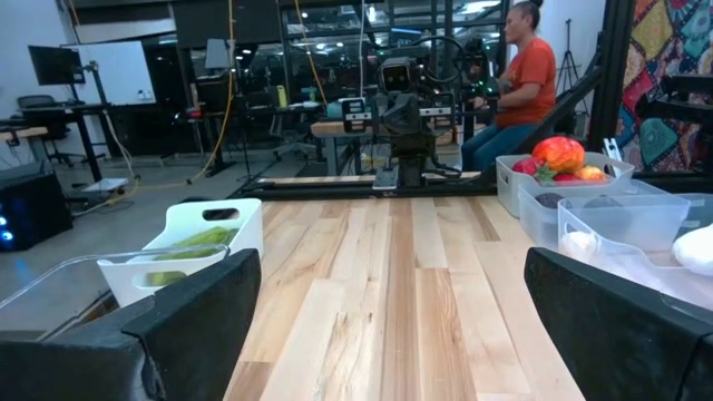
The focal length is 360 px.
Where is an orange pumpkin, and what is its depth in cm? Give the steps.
Pixel: (558, 150)
Edge pixels: (554, 170), (565, 137)
Span in the image = √((565 − 554)² + (170 − 137)²) = 35 px
True span ≈ 6.0 cm
Depth = focal length × true span ÷ span in the image = 360 × 6.0 ÷ 35 = 61.7 cm
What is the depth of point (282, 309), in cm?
41.8
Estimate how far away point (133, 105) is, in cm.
391.6
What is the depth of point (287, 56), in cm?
384.2
